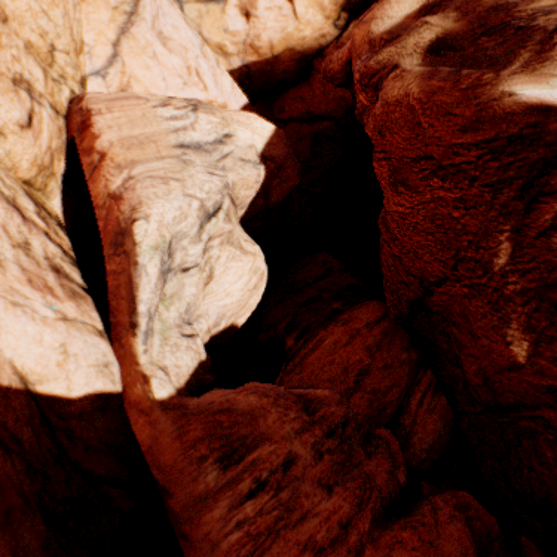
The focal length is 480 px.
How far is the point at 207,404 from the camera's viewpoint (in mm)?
9595

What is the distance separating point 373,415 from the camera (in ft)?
51.8

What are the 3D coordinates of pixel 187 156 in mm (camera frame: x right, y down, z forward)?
(-2363, -3343, 13052)

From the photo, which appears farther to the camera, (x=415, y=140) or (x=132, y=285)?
(x=415, y=140)

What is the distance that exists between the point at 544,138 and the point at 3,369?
35.5 ft

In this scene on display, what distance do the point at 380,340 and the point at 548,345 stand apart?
23.3 feet

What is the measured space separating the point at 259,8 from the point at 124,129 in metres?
18.9

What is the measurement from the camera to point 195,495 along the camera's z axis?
28.7 ft

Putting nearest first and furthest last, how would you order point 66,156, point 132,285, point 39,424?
point 39,424, point 132,285, point 66,156

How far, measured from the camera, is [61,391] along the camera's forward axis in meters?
9.39

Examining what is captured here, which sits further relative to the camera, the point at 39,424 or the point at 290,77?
the point at 290,77

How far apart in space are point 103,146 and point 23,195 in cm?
212

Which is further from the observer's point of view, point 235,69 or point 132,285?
point 235,69

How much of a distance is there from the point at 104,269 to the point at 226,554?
8.74m

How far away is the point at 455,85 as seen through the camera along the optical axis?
10.4 m

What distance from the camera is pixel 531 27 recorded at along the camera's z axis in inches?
417

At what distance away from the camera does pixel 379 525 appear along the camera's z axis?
8529 mm

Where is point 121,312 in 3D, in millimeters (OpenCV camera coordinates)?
(-3208, 632, 10870)

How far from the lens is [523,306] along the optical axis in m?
10.3

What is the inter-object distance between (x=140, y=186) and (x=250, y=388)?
5.30 metres

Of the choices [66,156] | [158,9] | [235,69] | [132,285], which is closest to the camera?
[132,285]

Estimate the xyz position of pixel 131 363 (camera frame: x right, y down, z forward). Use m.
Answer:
(-2.82, 1.60, 10.36)

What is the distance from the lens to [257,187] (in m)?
15.9
